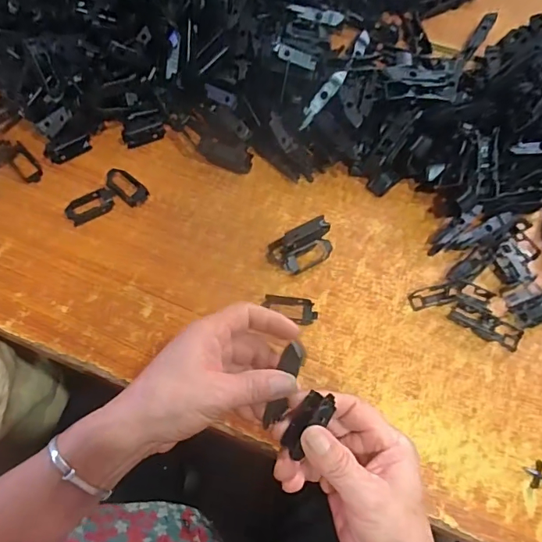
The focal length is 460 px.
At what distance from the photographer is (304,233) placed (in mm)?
451

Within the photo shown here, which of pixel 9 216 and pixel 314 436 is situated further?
pixel 9 216

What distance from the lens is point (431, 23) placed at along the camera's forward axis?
2.065ft

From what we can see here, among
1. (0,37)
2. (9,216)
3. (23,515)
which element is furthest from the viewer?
(0,37)

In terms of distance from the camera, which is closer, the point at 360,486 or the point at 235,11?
the point at 360,486

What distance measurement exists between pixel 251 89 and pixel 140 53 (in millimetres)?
118

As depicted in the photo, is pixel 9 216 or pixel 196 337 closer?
pixel 196 337

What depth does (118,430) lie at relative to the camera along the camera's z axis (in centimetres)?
27.1

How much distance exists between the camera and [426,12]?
0.634 m

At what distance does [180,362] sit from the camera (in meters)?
0.293

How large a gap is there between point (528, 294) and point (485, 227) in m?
0.073

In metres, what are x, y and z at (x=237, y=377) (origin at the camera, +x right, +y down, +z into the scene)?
(-0.024, 0.073, 0.302)

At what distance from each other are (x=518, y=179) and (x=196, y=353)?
15.14 inches

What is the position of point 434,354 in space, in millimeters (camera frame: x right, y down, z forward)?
(142, 78, 431)

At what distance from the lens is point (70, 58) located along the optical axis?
17.93 inches

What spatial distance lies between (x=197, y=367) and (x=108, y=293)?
0.162 m

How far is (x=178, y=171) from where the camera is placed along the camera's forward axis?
1.611 ft

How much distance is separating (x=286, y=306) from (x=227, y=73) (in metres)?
0.247

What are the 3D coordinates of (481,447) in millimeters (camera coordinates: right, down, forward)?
(172, 149, 396)

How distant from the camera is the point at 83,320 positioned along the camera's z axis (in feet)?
1.307

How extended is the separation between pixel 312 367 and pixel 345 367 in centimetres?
3.0

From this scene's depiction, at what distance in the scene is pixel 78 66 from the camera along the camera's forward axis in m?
0.461

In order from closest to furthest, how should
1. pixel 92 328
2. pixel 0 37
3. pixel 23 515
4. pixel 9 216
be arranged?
pixel 23 515
pixel 92 328
pixel 9 216
pixel 0 37
